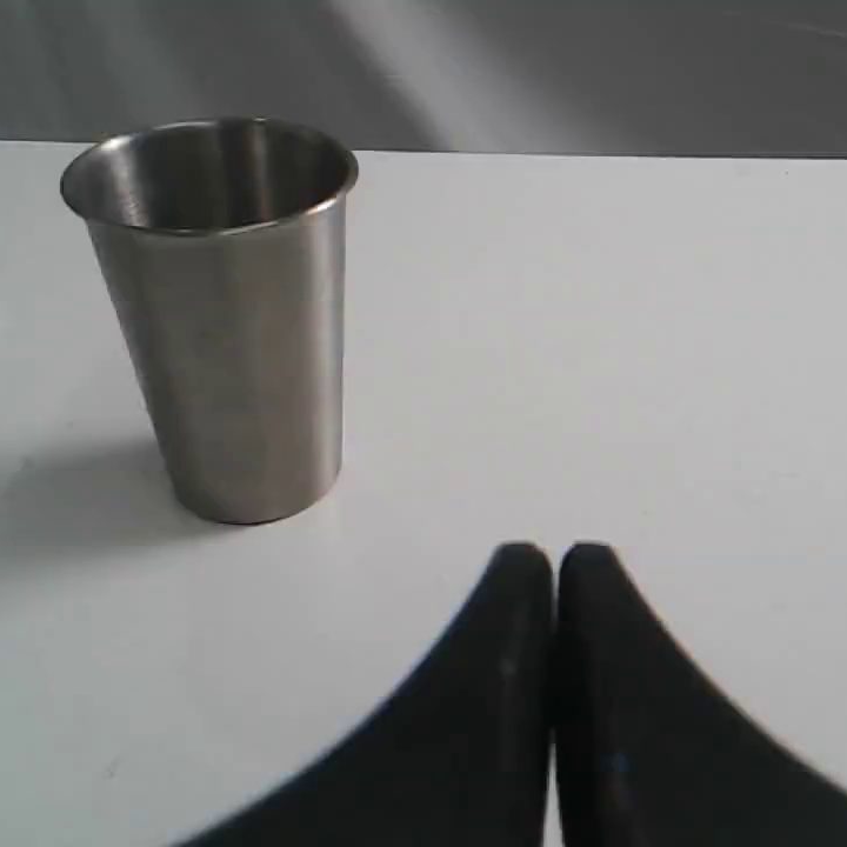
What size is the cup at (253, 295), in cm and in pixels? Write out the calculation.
Physical span ≈ 13.7 cm
Opposite edges: (188, 122), (327, 490)
Apparent span = √((327 − 188)² + (490 − 122)²) = 393 px
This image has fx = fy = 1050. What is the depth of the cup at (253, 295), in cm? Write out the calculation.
Depth = focal length × physical span / apparent span = 1050 × 13.7 / 393 = 36.6 cm
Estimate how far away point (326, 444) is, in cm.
38.1
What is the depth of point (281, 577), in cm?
35.8
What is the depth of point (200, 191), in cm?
36.7
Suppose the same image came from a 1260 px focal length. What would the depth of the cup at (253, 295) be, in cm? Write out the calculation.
Depth = focal length × physical span / apparent span = 1260 × 13.7 / 393 = 43.9 cm
